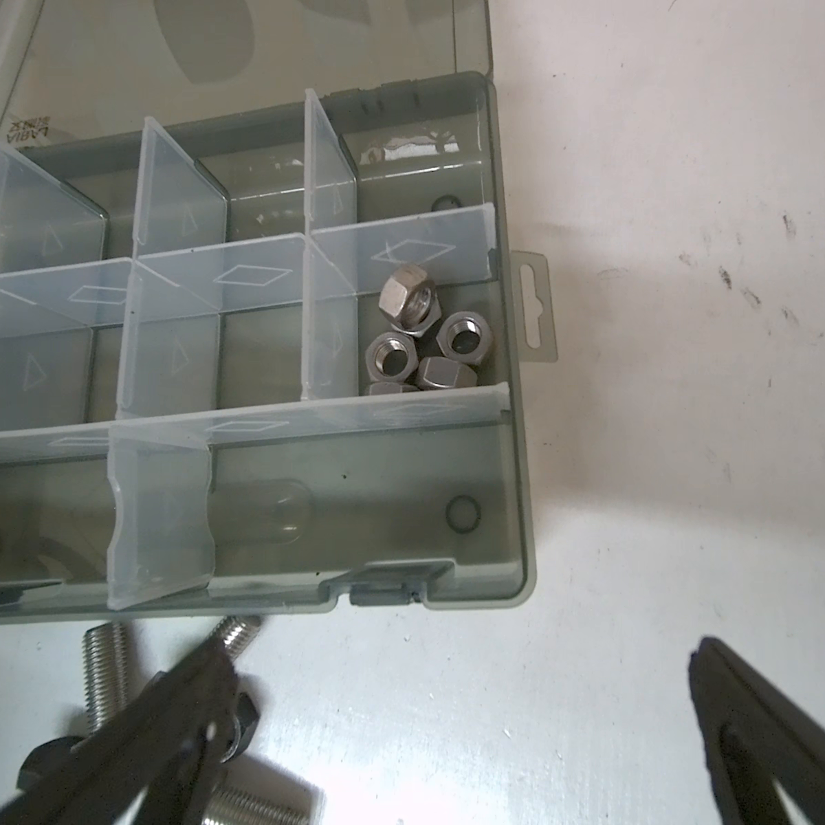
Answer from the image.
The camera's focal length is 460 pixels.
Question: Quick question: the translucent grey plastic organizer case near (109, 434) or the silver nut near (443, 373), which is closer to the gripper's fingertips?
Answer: The silver nut.

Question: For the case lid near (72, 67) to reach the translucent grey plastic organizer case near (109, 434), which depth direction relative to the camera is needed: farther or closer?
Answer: Closer.

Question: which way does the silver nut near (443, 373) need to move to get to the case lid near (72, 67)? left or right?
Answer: Left.

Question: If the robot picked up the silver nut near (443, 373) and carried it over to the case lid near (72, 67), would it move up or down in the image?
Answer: Up.

